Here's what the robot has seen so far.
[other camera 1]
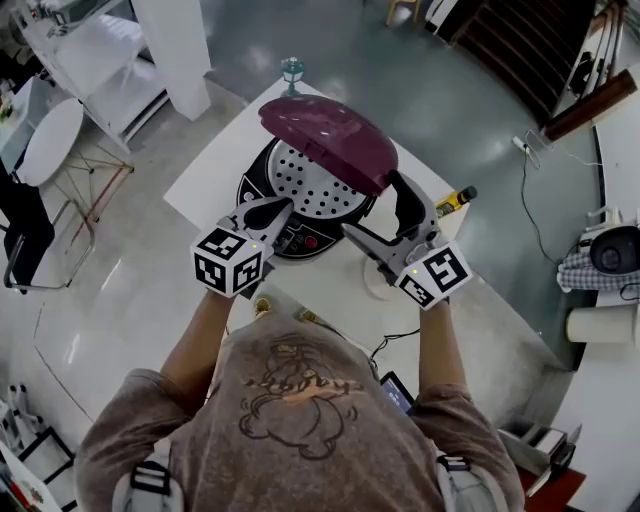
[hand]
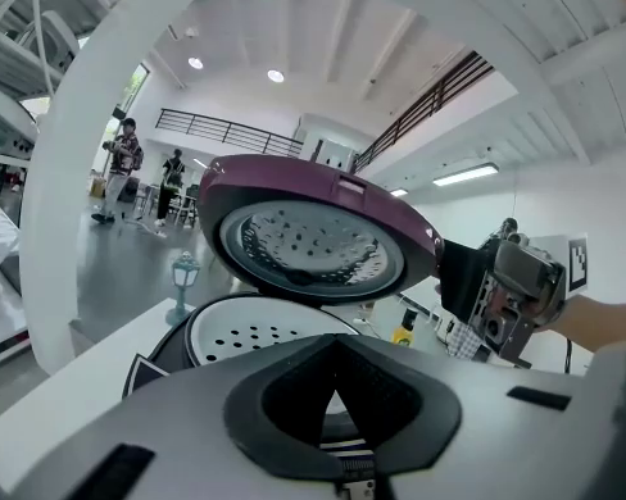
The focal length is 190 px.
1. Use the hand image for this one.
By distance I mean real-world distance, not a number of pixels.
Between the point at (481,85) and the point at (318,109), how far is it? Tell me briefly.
roughly 19.7 feet
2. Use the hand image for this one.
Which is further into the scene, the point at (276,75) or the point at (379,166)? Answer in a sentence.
The point at (276,75) is farther.
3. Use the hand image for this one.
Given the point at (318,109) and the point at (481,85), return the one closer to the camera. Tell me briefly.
Looks like the point at (481,85).
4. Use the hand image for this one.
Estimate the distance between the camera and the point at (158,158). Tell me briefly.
Somewhere near 19.0 feet.
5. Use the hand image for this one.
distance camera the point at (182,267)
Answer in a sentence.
It's roughly 1.5 feet from the lens.
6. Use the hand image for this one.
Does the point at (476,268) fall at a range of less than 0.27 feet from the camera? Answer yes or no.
No.
